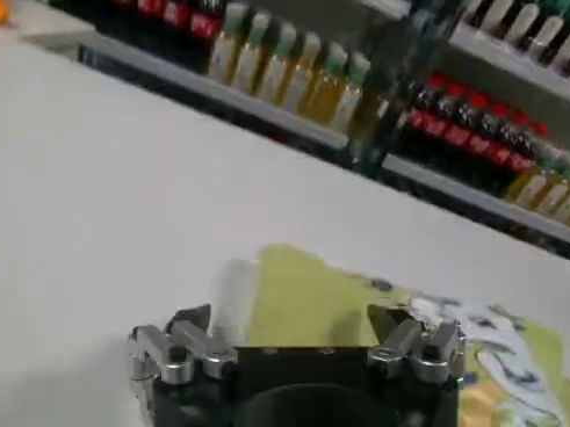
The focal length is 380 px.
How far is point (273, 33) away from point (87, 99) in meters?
0.714

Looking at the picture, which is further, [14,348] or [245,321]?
[245,321]

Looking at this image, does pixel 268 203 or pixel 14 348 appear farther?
pixel 268 203

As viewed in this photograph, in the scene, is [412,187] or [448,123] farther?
[412,187]

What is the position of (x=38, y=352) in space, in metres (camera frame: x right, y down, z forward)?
(-0.115, 0.065, 0.172)

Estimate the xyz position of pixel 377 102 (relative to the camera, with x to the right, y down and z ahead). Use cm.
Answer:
(23.8, -28.5, 100.1)

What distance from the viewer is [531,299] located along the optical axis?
46.6 centimetres

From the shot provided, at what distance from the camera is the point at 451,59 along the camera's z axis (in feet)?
4.191

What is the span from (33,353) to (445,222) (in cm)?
55.3

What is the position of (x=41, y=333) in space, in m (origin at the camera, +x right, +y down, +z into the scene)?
(-0.119, 0.058, 0.180)

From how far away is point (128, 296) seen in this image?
22.1cm

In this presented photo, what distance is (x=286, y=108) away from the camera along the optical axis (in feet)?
3.517

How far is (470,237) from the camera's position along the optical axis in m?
0.573

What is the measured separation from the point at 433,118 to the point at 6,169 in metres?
1.060

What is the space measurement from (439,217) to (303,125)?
0.570 metres

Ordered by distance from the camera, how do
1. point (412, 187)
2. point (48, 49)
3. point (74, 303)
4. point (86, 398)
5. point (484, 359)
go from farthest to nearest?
1. point (412, 187)
2. point (48, 49)
3. point (484, 359)
4. point (74, 303)
5. point (86, 398)

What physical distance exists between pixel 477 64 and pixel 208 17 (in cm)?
88.6

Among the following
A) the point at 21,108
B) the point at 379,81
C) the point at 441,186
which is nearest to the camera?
the point at 21,108

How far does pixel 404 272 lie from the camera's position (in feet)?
1.287

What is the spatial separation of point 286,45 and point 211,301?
91.7 centimetres

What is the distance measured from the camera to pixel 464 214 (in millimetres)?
1417

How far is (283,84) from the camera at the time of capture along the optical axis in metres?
1.051

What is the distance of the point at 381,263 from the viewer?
38.6 centimetres
